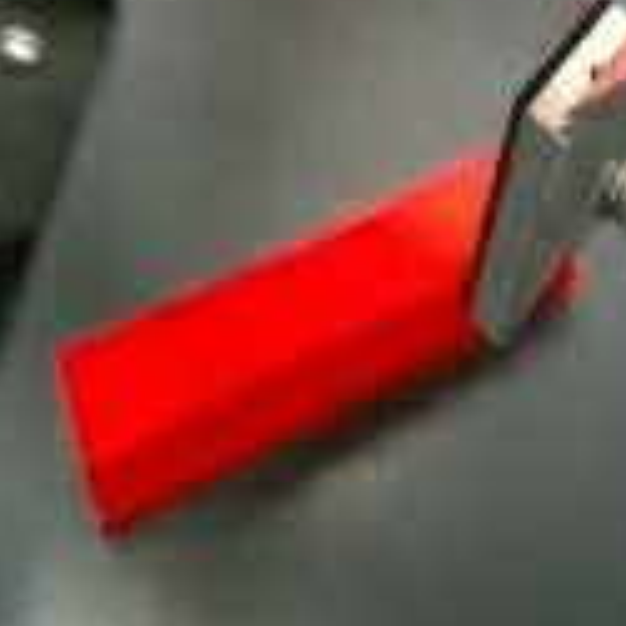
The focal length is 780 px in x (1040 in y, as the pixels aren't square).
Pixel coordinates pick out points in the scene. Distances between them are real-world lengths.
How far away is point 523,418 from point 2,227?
0.499 ft

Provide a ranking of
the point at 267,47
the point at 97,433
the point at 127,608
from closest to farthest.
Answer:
the point at 97,433 < the point at 127,608 < the point at 267,47

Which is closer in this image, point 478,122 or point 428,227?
point 428,227

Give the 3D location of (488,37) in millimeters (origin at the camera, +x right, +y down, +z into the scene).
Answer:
(63, -75, 281)

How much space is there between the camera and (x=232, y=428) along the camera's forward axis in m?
0.190

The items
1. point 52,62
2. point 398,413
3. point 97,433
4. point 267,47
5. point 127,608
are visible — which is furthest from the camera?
point 267,47

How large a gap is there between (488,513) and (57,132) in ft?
0.501

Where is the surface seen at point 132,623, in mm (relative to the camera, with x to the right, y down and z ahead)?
(-44, 57, 195)

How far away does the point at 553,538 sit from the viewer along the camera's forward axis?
8.44 inches

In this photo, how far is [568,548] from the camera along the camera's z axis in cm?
21.4

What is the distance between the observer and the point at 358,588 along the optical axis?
0.204 meters

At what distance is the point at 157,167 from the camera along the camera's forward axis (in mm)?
245

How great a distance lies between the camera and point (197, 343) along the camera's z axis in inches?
7.18

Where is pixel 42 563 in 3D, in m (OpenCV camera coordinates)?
(-0.068, 0.047, 0.197)

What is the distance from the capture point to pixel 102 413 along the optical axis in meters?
0.174

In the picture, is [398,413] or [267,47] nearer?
[398,413]

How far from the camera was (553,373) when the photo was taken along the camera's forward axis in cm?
23.3

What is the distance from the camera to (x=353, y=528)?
21.0 cm

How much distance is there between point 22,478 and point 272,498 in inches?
2.59

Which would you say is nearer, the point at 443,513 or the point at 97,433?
the point at 97,433

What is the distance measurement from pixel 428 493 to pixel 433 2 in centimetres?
14.1

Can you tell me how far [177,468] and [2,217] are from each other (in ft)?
0.272

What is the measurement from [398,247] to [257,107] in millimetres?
82
